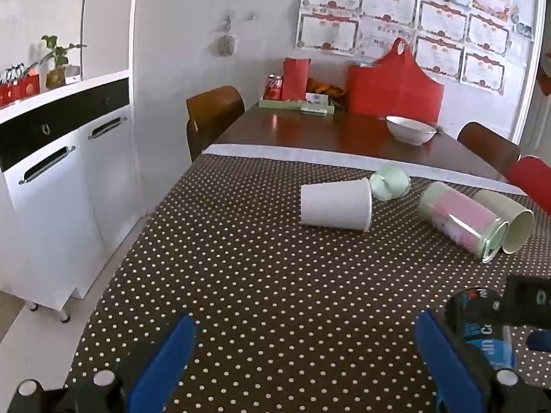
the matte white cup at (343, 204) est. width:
5.9 cm.
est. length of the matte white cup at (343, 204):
8.9 cm.
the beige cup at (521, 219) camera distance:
40.3 cm.
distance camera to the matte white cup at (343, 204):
37.8 cm.
